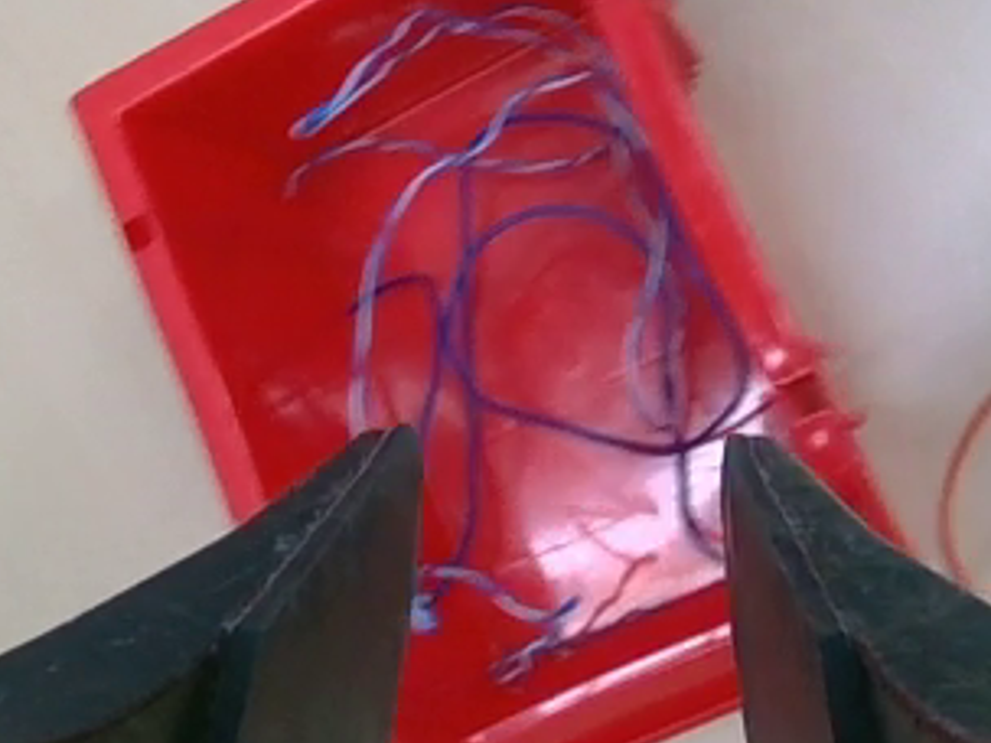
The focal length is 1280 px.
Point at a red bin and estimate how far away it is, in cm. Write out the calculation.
Location: (167, 216)
Edge pixels: (214, 456), (741, 221)
Size in pixels = sqrt((741 - 214)^2 + (456 - 221)^2) = 577 px
Physical size: about 11.6 cm
Distance from the camera = focal length * physical size / size in pixels = 1280 * 11.6 / 577 = 25.7 cm
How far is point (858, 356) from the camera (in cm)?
30.7
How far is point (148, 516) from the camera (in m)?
0.349
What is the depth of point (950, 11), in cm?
30.6
